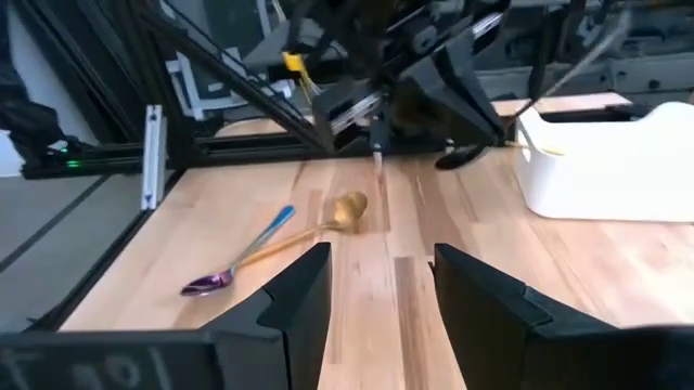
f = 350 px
### Suppose the purple spoon @ (206, 284) and the gold spoon @ (346, 212) swapped spots. In the image, which side of the gold spoon @ (346, 212) would the purple spoon @ (206, 284) then be on: right or left?
right

### For someone opposite the camera, to bring the purple spoon @ (206, 284) closer to the gold spoon @ (346, 212), should I say move it to your left or right?
left

### Suppose a haze effect is added that grows stronger toward the top of the picture; which of the purple spoon @ (206, 284) or the gold spoon @ (346, 212) looks hazier?
the gold spoon

